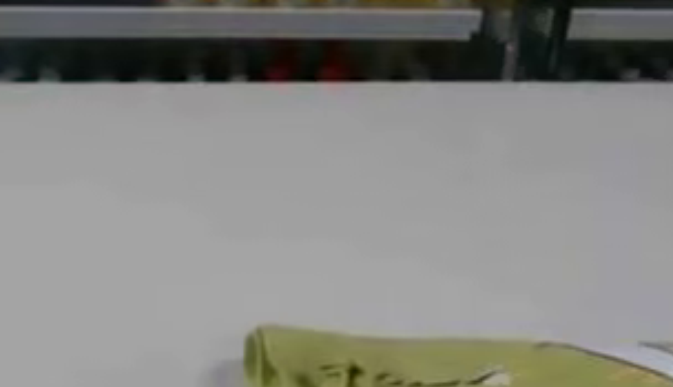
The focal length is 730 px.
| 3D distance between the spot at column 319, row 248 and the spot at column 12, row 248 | 142 mm |
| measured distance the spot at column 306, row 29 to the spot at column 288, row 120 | 572 mm |
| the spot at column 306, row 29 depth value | 1018 mm |
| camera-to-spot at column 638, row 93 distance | 544 mm |
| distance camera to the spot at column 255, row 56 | 1164 mm |
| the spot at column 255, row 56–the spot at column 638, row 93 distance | 721 mm |
